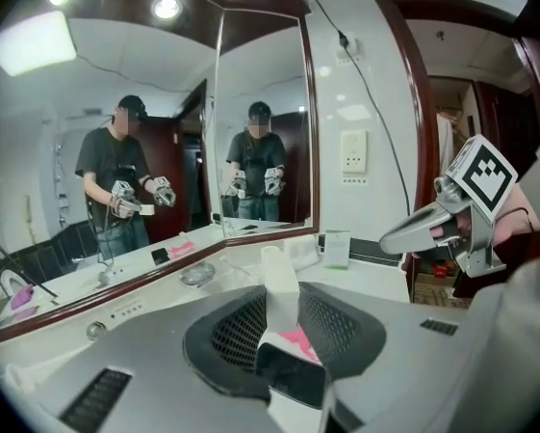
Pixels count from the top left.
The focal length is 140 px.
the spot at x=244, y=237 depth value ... 539mm
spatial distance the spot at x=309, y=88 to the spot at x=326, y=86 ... 69mm
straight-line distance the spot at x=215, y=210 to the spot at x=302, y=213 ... 734mm
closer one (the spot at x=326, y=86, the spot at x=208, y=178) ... the spot at x=326, y=86
